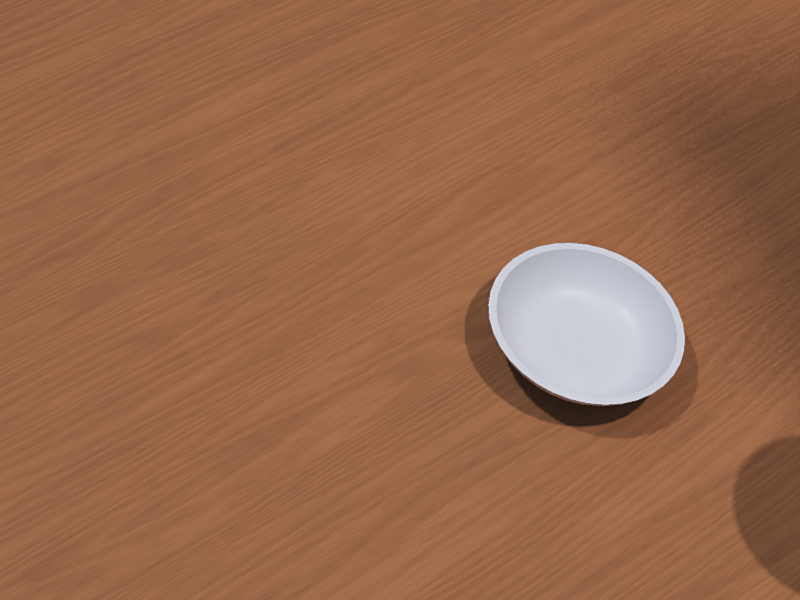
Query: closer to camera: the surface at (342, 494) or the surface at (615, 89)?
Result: the surface at (342, 494)
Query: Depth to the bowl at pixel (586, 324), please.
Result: 74.8 centimeters
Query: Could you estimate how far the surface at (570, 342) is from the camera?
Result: 74.1 centimeters
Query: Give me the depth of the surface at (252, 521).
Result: 66.9 centimeters
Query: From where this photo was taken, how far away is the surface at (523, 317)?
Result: 74.4 centimeters
